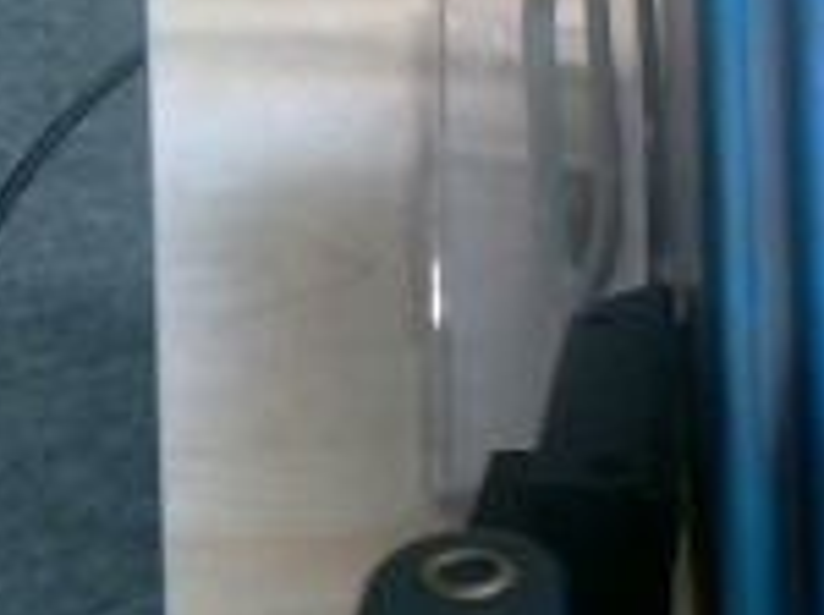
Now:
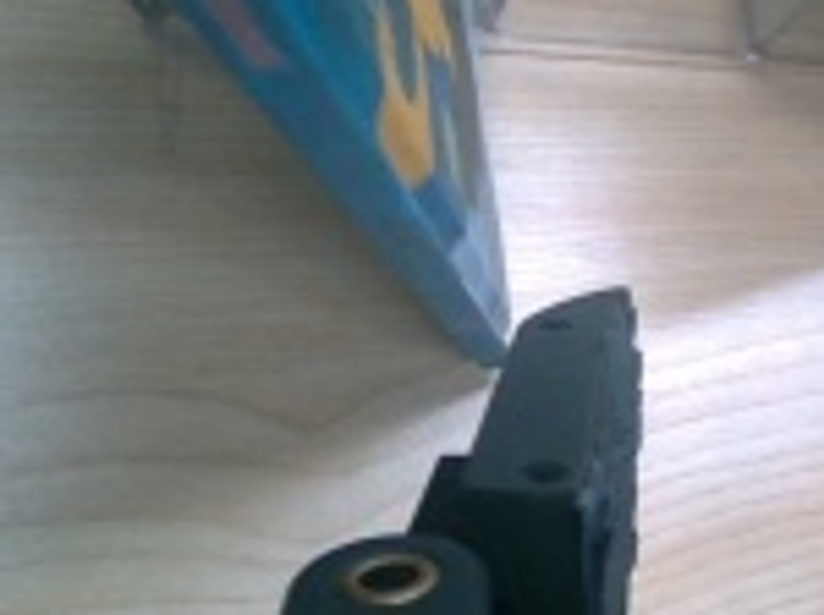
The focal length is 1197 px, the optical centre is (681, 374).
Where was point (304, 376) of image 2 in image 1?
out of view
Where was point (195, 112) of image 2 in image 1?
hidden
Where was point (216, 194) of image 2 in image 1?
out of view
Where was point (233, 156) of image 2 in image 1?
hidden
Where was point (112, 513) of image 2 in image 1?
out of view
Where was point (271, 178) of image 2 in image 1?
out of view
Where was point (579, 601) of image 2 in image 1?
on the gripper
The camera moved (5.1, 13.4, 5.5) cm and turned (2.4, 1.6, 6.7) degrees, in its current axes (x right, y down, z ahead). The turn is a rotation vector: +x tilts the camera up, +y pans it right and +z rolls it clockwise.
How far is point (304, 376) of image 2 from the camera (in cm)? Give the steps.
In image 1: out of view, so can't triangulate
Estimated depth ≈ 26.4 cm
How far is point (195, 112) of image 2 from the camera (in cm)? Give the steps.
In image 1: hidden, so can't triangulate
Estimated depth ≈ 26.7 cm
